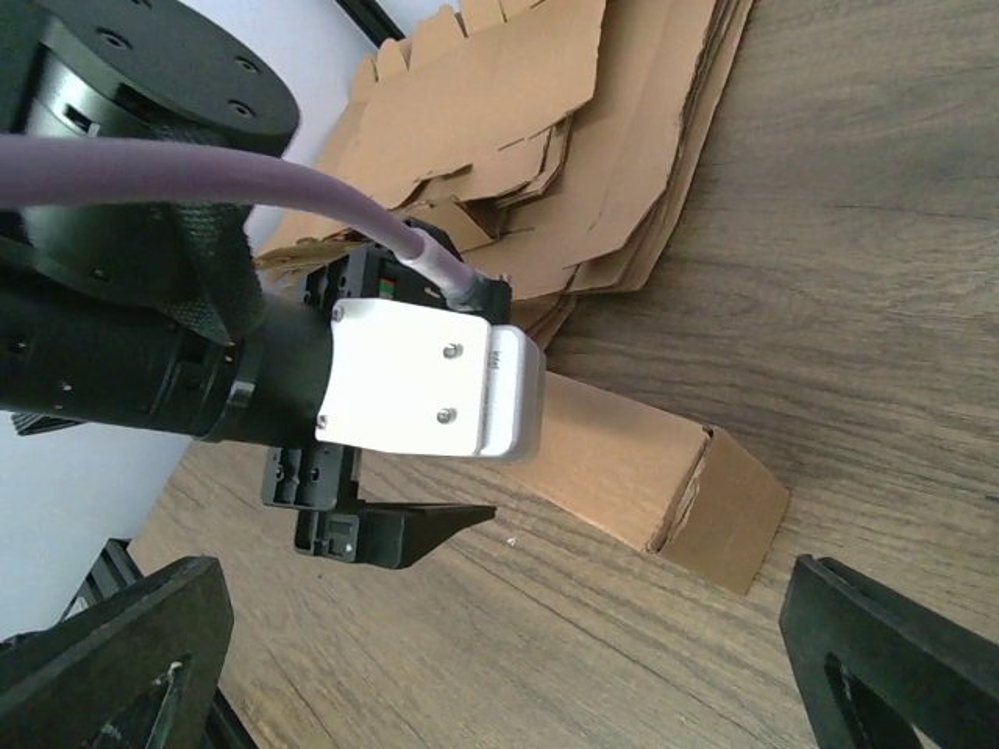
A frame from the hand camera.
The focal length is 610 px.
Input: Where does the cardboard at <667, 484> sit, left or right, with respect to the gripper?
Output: right
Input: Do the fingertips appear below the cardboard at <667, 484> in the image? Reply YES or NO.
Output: YES
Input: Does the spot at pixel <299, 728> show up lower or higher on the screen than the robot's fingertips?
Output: lower
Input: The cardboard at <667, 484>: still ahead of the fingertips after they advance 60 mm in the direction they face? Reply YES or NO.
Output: YES
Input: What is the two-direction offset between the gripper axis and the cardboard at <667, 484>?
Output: right: 58 mm and down: 55 mm
